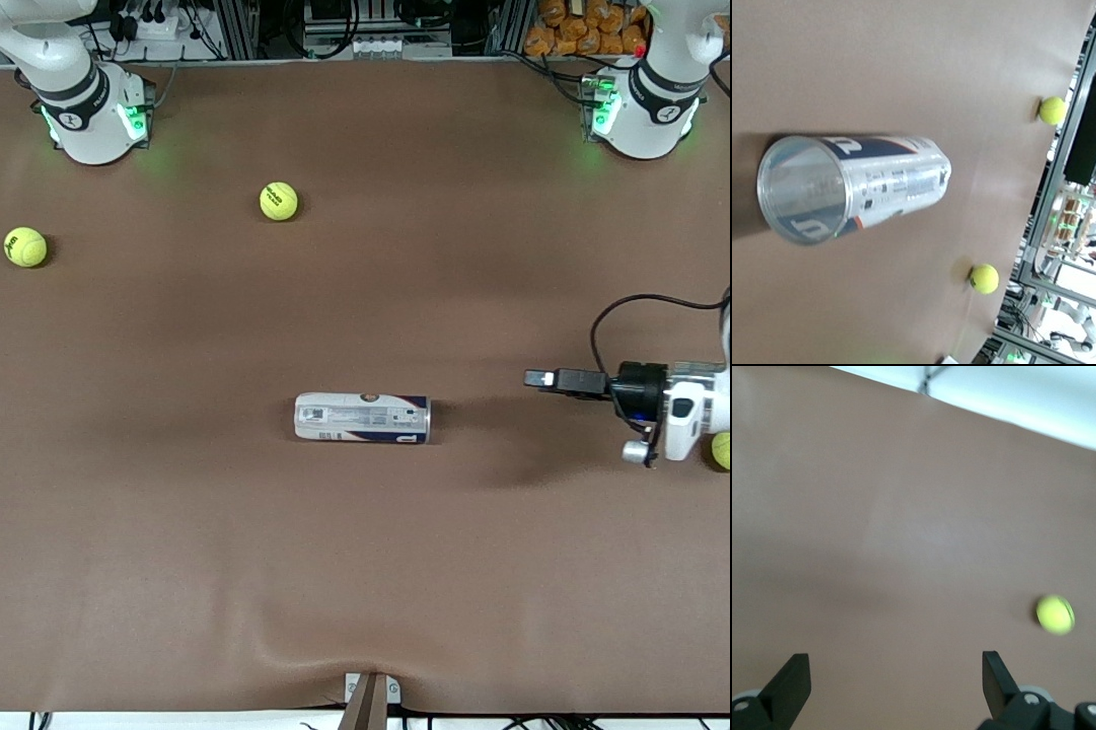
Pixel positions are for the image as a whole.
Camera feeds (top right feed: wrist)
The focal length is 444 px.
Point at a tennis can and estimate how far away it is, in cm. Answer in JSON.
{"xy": [854, 186], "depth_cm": 30.9}
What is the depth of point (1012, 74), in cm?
79.8
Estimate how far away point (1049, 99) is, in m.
1.100
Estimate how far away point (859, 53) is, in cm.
37.1
